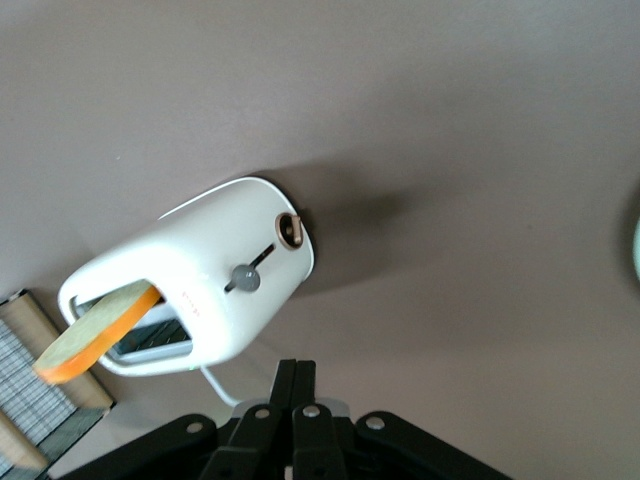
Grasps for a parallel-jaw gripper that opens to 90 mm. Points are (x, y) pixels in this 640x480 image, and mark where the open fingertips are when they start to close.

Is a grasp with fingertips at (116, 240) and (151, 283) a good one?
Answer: No

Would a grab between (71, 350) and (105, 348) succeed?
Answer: No

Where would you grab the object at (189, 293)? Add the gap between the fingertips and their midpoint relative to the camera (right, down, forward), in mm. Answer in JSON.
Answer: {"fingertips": [[66, 326], [107, 373]], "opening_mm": 50, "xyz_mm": [-189, 87, 305]}

